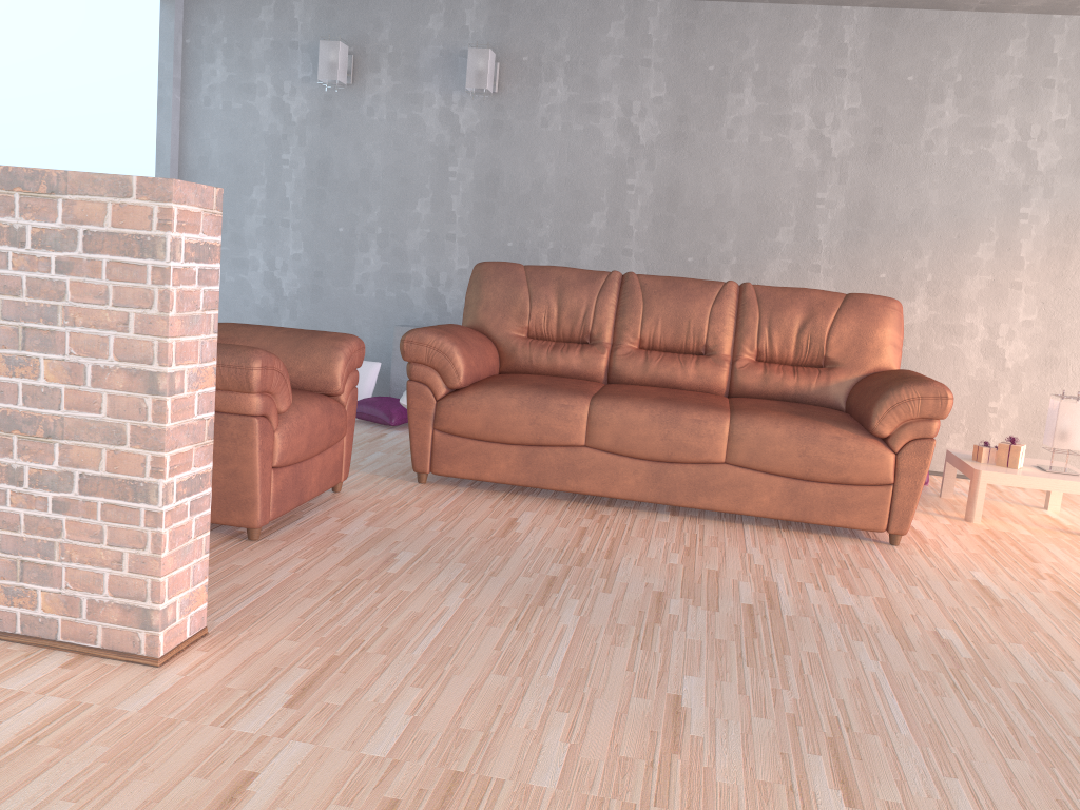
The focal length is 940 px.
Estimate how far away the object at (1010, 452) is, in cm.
426.5
